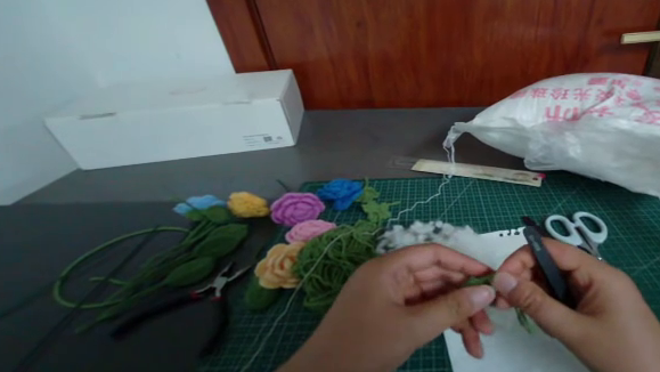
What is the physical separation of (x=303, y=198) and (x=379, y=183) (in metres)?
0.123

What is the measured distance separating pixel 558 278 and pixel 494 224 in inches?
8.11

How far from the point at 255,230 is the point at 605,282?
1.343 feet

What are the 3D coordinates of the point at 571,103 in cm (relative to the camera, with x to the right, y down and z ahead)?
(30.5, -13.4, 39.2)

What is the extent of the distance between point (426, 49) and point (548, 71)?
289 millimetres

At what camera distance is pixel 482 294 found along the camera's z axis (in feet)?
0.767

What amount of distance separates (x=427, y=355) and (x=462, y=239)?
13.6cm

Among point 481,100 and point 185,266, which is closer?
point 185,266

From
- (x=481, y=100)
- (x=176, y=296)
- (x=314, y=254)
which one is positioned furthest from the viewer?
(x=481, y=100)

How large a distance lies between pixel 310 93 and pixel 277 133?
0.291m

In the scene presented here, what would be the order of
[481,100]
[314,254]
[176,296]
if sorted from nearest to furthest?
[314,254]
[176,296]
[481,100]

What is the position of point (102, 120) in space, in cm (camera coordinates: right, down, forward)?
(-37.3, -15.6, 73.4)

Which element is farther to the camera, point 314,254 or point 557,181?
point 557,181

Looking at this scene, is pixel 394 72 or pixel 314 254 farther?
pixel 394 72

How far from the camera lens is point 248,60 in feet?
2.814

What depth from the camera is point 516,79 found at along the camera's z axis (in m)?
0.716

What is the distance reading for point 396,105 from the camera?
854mm

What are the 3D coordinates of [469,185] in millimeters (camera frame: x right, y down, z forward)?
(199, 4, 509)

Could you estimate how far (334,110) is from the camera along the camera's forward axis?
0.934m

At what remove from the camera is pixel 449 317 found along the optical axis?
0.228m

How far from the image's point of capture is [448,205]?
19.04 inches

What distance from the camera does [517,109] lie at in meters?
0.426

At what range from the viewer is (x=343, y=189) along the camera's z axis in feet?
1.697
